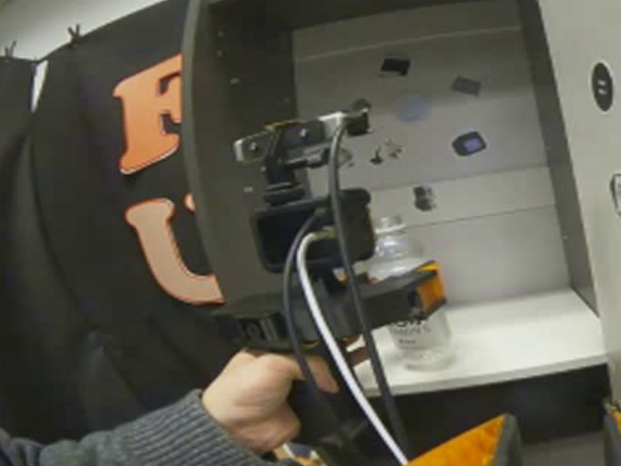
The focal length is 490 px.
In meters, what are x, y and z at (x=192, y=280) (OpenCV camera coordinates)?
(-0.229, 0.093, 0.870)

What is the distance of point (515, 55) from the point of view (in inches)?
24.52

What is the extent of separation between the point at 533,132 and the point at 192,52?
1.666 feet

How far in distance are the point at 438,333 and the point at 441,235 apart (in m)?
0.24

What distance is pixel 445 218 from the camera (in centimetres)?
70.3

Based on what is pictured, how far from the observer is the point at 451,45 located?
643mm

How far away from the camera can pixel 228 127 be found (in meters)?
0.52

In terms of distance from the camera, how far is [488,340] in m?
0.57

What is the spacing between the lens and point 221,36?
0.49 metres

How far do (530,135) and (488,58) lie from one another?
5.99 inches

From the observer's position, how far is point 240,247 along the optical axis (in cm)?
53.1

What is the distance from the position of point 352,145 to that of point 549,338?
42.4cm

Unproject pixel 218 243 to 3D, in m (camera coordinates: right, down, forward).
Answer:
(-0.099, 0.011, 0.488)

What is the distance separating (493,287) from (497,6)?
515 millimetres

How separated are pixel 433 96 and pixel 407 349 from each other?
0.41 metres

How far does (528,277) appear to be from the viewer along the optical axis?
697 mm

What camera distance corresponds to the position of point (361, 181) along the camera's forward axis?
2.359 ft

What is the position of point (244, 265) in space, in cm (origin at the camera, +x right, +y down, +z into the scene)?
(-7.7, 3.9, 53.5)
